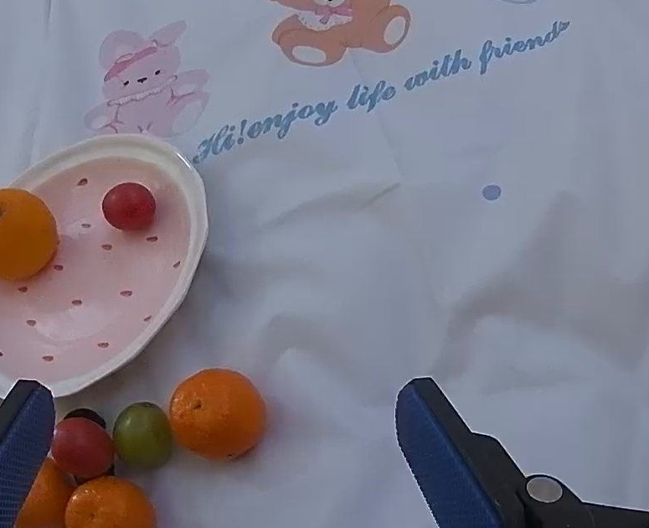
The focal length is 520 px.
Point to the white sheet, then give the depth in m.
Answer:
[497, 322], 0.234 m

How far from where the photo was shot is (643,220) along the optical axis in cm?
22.8

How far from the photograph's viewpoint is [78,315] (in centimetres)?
29.5

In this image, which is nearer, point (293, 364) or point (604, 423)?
point (604, 423)

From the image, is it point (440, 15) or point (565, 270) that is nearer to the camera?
point (565, 270)

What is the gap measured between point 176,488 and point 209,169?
197 mm

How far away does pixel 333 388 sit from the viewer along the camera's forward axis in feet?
0.78

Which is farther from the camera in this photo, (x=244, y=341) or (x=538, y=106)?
(x=538, y=106)

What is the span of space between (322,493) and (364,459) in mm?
23

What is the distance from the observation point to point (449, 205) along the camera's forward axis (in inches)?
10.52

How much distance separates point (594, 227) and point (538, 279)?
42 millimetres

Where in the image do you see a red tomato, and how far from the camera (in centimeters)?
(128, 206), 30.4 centimeters

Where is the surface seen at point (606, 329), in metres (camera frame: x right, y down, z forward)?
(0.135, 0.031, 0.217)

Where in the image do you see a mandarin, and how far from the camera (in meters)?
(13,233), 0.285 meters

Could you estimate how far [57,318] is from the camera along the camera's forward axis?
0.30 metres

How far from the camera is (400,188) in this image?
28.0cm

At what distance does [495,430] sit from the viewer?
210 millimetres

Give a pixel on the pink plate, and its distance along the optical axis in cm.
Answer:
[176,186], 31.5 cm

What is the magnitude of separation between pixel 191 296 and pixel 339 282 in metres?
0.09

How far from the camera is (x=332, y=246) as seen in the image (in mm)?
273

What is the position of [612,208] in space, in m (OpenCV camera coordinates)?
(0.152, -0.027, 0.238)
